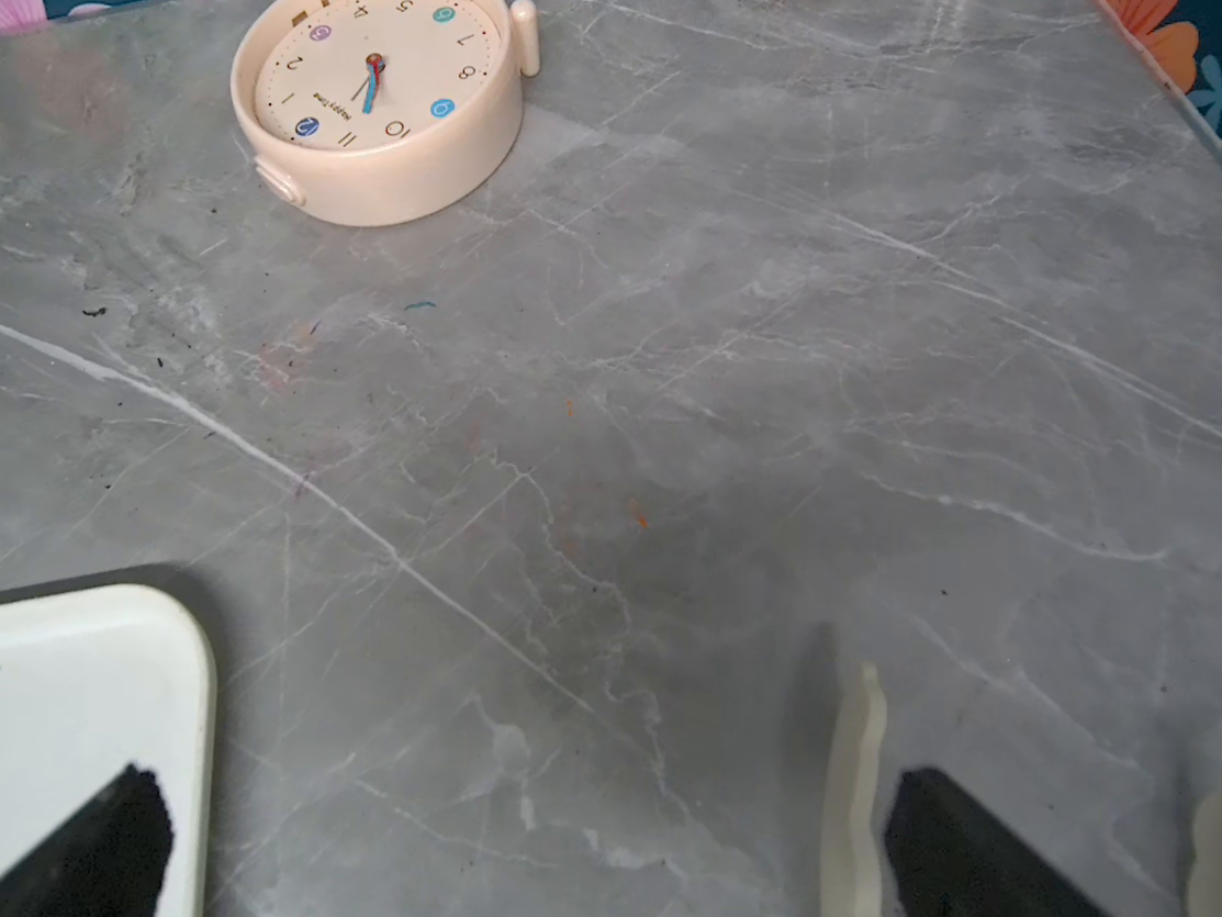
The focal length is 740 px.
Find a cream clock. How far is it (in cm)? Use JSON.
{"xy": [382, 62], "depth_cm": 32.2}
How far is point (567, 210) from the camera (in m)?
0.31
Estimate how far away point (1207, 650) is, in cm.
20.6
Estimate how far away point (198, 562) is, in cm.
25.4
